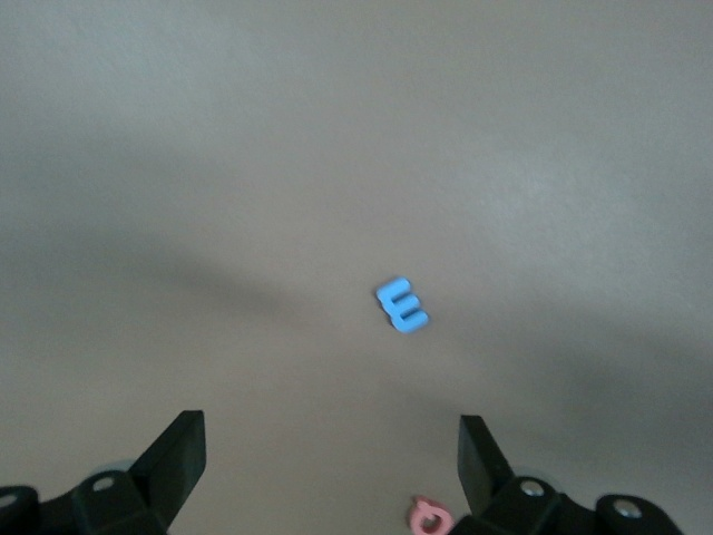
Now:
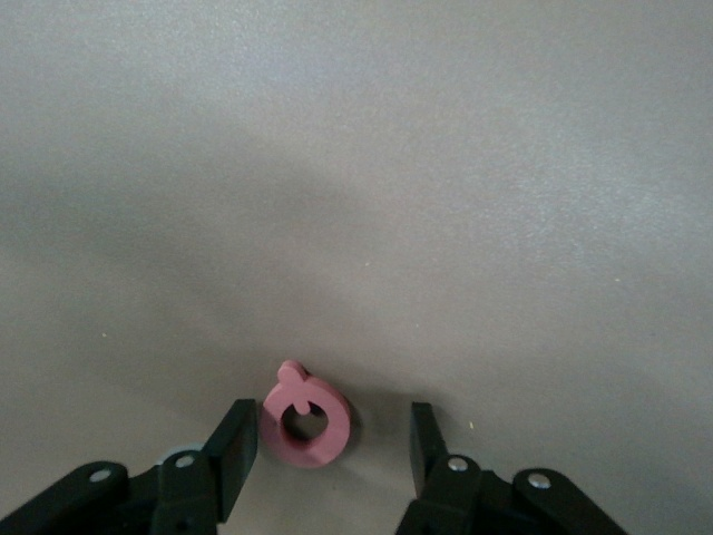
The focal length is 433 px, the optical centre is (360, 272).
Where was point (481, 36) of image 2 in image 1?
[486, 357]
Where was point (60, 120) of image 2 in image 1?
[306, 416]
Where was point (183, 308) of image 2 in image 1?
[369, 481]
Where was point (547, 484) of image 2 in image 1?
on the gripper
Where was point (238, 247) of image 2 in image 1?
[391, 454]
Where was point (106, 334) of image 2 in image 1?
[334, 498]
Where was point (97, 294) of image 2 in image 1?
[329, 482]
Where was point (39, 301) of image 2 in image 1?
[302, 489]
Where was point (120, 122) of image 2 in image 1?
[333, 412]
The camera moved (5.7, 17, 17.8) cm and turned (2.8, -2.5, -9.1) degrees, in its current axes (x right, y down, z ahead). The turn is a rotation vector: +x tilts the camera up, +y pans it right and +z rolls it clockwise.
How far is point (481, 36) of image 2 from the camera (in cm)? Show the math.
Match in image 1: (486, 357)
Lens distortion: small
Corrected for the turn = (486, 357) rotated by (-2.8, 2.5, 9.1) degrees = (491, 401)
Parallax in y = 401 - 36 = 365 px
Pixels from centre = 401 - 272 = 129 px
Depth = (focal length · move down - pixels from centre · move ahead) / parallax = (433 · 17 - 129 · 17.8) / 365 = (7361 - 2296.2) / 365 = 5064.8 / 365 = 13.9 cm
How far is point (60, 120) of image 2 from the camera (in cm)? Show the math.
Match in image 1: (306, 416)
Lens distortion: small
Corrected for the turn = (306, 416) rotated by (-2.8, 2.5, 9.1) degrees = (300, 430)
Parallax in y = 430 - 120 = 310 px
Pixels from centre = 430 - 272 = 158 px
Depth = (focal length · move down - pixels from centre · move ahead) / parallax = (433 · 17 - 158 · 17.8) / 310 = (7361 - 2812.4) / 310 = 4548.6 / 310 = 14.7 cm
